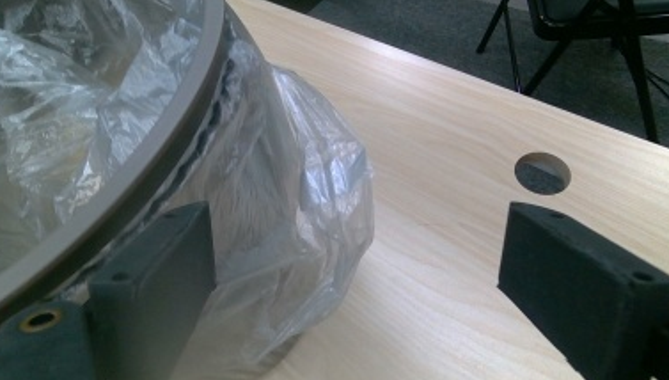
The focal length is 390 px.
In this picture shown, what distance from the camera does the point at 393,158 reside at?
16.28 inches

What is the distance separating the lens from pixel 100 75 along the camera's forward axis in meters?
0.212

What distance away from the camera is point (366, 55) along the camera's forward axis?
50.3 centimetres

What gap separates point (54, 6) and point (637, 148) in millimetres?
482

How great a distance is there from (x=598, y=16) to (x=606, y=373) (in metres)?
0.945

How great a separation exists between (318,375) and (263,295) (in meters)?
0.162

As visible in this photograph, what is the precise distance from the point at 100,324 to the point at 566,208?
388 millimetres

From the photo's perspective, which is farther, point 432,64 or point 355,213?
point 432,64

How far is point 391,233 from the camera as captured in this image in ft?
1.212

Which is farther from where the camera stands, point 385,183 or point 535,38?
point 535,38

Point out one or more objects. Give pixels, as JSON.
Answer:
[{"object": "bin", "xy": [78, 180]}]

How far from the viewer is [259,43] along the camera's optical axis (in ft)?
1.791

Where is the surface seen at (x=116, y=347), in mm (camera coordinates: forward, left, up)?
(63, 37, -27)

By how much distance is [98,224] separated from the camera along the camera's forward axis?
10.3 cm

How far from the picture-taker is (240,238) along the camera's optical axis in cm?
16.1

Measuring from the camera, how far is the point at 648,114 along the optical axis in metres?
0.984

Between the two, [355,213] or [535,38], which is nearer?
[355,213]

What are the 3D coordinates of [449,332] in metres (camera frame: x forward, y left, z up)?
(0.316, -0.094, -0.117)
